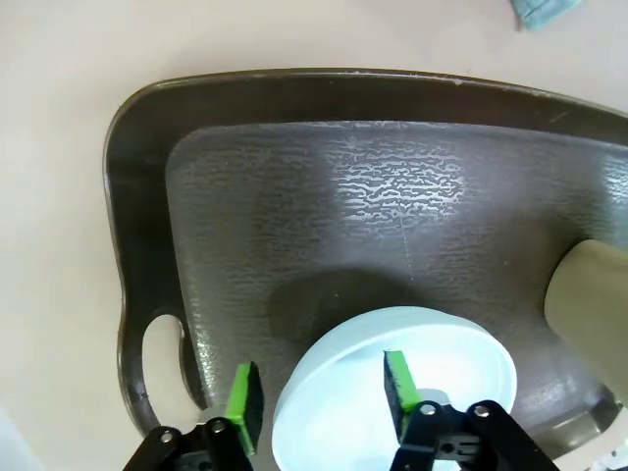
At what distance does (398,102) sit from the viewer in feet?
0.525

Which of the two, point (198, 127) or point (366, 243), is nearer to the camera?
point (198, 127)

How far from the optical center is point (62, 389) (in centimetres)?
18.0

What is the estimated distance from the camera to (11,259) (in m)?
0.152

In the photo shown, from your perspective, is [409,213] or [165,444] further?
[409,213]

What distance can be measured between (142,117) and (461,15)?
0.558ft

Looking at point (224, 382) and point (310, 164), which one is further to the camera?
point (224, 382)

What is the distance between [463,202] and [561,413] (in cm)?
29.1

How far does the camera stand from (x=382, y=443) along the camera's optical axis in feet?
0.535

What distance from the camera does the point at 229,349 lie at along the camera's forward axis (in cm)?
18.6

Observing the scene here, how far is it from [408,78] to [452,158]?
4.8 cm

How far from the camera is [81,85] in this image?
0.134m

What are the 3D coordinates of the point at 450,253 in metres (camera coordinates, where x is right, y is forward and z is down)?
(0.079, 0.189, 0.006)

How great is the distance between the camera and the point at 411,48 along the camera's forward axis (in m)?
0.153

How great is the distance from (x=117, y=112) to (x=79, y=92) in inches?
0.95

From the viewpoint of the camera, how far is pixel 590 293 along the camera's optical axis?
17.8cm

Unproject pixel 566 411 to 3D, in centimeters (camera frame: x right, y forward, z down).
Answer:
(28.0, 28.3, 18.4)
